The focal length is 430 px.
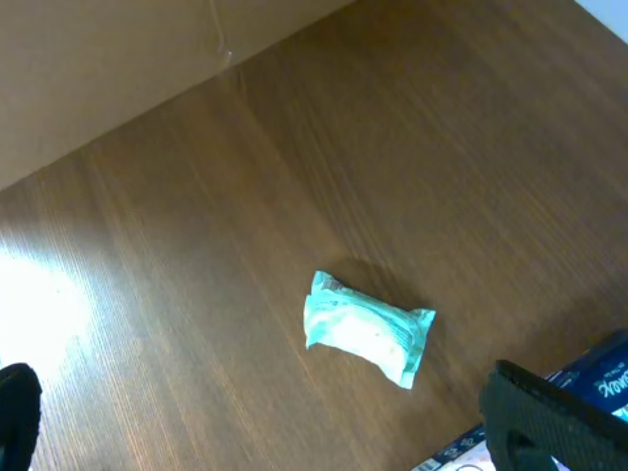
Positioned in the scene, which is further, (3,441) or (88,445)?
(88,445)

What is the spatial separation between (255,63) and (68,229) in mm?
313

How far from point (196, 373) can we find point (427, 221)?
288mm

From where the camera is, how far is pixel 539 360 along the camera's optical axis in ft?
1.368

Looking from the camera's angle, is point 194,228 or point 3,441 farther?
point 194,228

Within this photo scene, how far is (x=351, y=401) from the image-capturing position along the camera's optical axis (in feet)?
1.336

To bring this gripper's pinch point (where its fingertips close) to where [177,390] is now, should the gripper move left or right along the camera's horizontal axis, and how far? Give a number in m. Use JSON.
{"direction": "left", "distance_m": 0.128}

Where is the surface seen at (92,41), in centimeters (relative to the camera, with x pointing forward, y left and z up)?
(40.5, 22.2, 19.5)

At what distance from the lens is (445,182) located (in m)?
0.483

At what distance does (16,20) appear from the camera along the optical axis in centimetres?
34.6

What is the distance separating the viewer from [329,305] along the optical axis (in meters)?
0.399

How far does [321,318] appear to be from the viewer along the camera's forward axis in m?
0.397

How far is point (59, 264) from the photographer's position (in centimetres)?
46.2

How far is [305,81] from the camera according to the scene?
537 millimetres

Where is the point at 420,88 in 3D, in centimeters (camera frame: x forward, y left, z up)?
(52.8, -12.8, 17.9)

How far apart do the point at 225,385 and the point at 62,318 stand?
0.650ft

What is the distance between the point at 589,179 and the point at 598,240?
0.069m

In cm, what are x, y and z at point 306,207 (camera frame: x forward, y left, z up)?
(47.8, 0.9, 3.1)

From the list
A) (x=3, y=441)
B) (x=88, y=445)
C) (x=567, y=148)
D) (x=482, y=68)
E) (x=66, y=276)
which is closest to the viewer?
(x=3, y=441)

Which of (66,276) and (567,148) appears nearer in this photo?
(66,276)

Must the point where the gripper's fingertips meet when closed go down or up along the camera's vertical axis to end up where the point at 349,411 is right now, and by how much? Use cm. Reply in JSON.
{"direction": "down", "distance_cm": 13.2}

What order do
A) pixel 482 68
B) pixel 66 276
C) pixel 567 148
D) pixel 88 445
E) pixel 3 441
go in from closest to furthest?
1. pixel 3 441
2. pixel 88 445
3. pixel 66 276
4. pixel 567 148
5. pixel 482 68

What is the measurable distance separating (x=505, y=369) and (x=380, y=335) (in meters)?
0.312

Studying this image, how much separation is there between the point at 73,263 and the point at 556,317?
0.511m

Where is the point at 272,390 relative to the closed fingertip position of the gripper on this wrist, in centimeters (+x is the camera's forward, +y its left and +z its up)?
(31.7, 3.1, -11.7)

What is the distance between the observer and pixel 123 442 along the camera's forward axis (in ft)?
1.304

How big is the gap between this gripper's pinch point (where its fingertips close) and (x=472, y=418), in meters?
0.042
